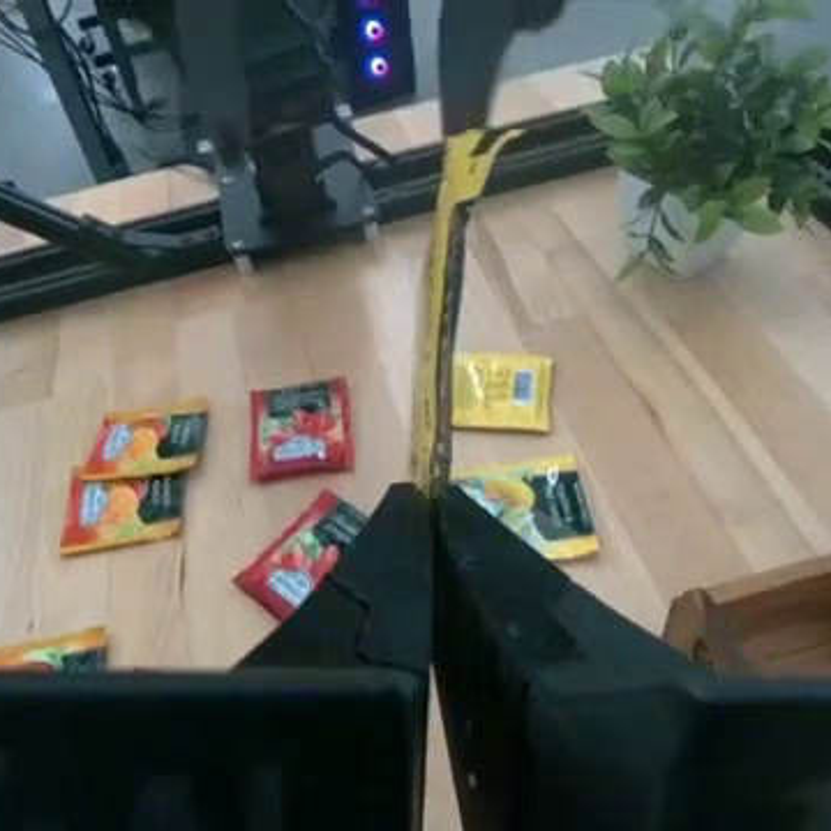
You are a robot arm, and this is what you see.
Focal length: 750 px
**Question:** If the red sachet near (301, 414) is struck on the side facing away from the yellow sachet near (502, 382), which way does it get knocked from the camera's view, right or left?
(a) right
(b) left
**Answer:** (a) right

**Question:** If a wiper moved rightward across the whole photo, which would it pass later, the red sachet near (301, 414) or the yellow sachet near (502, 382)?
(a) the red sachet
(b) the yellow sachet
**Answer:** (b) the yellow sachet

